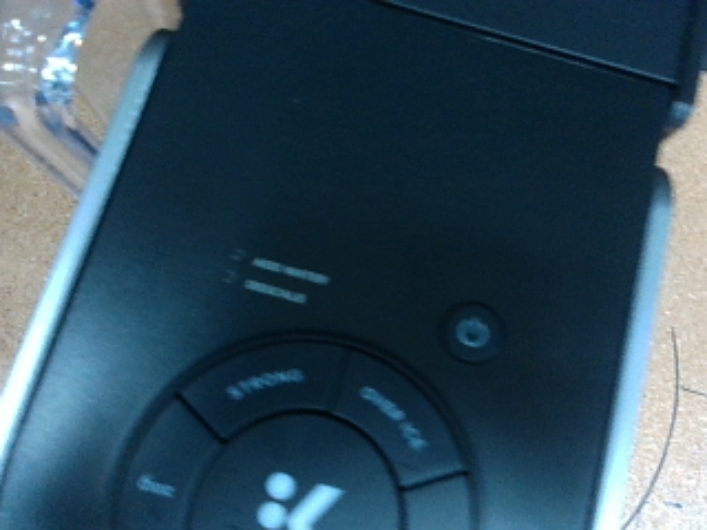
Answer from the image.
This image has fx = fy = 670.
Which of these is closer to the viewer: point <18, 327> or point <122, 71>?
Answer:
Point <122, 71>.
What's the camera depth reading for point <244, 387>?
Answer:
12.7 centimetres.
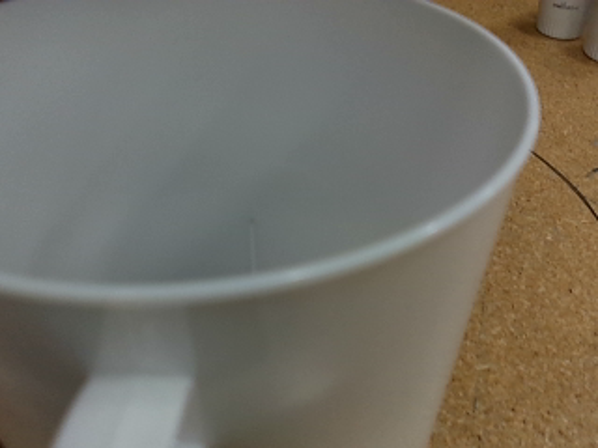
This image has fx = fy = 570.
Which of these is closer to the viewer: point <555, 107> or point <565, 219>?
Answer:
Point <565, 219>.
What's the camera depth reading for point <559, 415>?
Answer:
19.9 centimetres.
